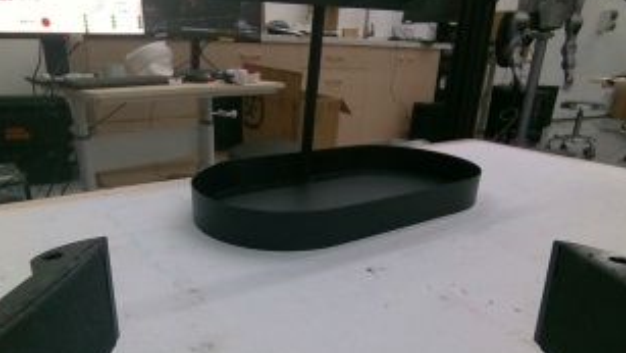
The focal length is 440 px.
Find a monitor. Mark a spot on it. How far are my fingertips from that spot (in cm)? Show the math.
Where the fingertips would meet: pixel (319, 262), depth ≈ 11.4 cm
Monitor: pixel (186, 15), depth ≈ 178.2 cm
Forward = object depth - fingertip depth = 178.2 - 11.4 = 166.8 cm
Right of the fingertips ≈ -39.4 cm
Down from the fingertips ≈ -88.7 cm
Distance = √(forward² + right² + down²) = √(166.8² + (-39.4)² + (-88.7)²) = 193.0 cm
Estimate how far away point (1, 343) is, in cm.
5.7
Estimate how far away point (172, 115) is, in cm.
233.7
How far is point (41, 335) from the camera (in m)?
0.067
